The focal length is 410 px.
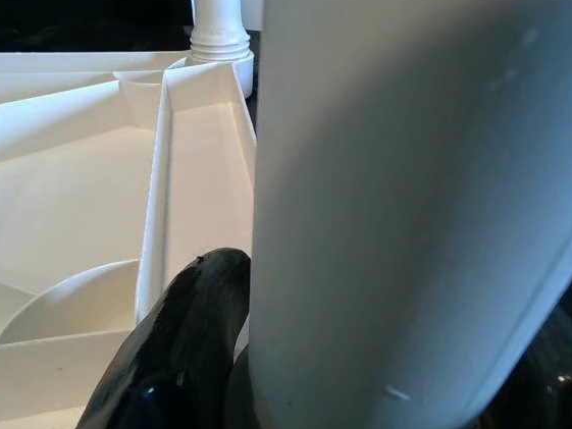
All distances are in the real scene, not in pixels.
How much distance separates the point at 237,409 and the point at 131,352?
1.9 cm

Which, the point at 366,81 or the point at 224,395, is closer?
the point at 366,81

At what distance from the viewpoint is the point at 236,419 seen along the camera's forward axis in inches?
2.59

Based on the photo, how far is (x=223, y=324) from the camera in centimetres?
7.0

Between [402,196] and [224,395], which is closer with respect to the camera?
[402,196]

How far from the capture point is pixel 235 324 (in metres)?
0.074

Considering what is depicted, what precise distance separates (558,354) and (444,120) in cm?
3.9

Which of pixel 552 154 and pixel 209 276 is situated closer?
pixel 552 154

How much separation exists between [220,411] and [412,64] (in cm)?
5.8

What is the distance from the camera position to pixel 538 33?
0.124ft

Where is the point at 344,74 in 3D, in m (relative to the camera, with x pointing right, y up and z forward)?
(0.006, 0.015, 0.044)

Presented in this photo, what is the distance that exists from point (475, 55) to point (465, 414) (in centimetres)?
4.8

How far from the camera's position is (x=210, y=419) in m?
0.063

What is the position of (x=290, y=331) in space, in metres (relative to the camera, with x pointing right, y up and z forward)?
(0.001, -0.016, 0.055)

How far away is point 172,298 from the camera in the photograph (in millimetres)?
70

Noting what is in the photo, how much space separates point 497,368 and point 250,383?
38mm

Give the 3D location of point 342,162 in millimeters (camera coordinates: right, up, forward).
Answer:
(7, 6, 48)

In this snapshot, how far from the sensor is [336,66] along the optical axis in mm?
45

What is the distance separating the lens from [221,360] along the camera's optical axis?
0.224 ft

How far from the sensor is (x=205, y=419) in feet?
0.202
